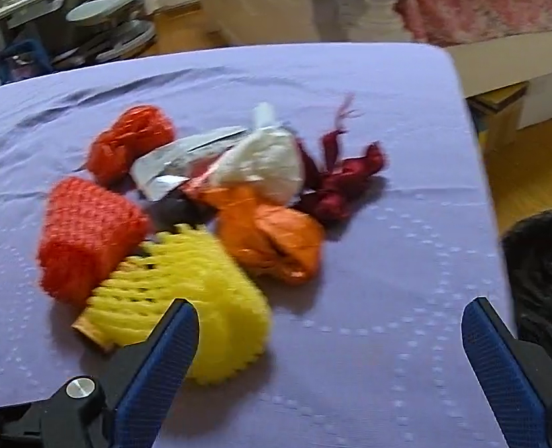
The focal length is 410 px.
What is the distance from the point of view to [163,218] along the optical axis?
10.51 inches

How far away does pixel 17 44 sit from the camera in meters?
1.636

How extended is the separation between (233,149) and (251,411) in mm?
135

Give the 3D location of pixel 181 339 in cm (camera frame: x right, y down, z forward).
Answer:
(-2.6, 3.1, 10.4)

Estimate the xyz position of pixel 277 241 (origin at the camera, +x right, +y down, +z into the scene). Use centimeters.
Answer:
(0.1, 0.8, 19.8)

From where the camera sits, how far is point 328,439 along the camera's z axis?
153 mm

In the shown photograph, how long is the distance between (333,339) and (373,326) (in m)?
0.020

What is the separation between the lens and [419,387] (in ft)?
0.524

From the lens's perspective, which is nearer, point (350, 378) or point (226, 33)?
point (350, 378)

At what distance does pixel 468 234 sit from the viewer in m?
0.213

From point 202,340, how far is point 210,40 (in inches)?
91.52

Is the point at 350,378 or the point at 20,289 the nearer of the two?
the point at 350,378

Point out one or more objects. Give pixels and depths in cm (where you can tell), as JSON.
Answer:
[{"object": "orange bag", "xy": [275, 235], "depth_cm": 19.9}, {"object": "yellow foam net", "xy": [197, 302]}]

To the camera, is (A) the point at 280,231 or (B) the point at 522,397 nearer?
(B) the point at 522,397

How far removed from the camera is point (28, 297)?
0.773 feet

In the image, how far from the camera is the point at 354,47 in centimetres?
41.4

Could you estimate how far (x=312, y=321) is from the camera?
0.643 feet

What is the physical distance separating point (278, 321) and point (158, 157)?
0.138 metres
